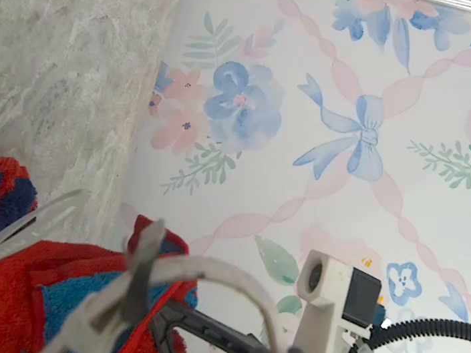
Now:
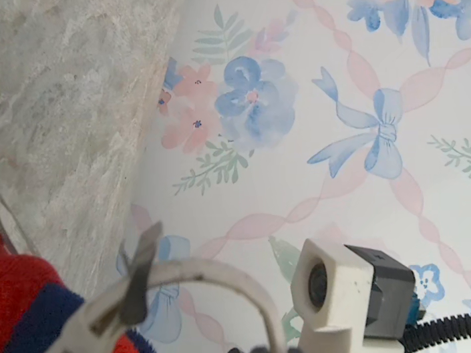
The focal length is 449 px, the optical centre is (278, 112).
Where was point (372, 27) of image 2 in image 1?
[355, 37]
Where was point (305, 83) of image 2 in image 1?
[291, 88]
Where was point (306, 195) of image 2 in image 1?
[291, 195]
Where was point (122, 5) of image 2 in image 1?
[121, 8]
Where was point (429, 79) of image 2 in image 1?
[409, 87]
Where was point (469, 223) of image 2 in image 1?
[445, 223]
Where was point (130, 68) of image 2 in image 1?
[126, 69]
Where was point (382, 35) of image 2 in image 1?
[365, 44]
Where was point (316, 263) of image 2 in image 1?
moved
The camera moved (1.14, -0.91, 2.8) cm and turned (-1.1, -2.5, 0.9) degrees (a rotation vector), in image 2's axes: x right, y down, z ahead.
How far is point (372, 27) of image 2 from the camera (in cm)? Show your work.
Match in image 1: (355, 37)
Lens distortion: small, but non-square pixels can throw off triangulation
Estimated depth: about 77.5 cm
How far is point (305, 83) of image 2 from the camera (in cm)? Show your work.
Match in image 1: (291, 88)
Lens distortion: small
With the camera's turn undone = (291, 88) rotated by (1.1, 2.5, -0.9) degrees = (310, 79)
Disparity in x = 310 - 305 = 5 px, too small to triangulate
Estimated depth: about 75.3 cm
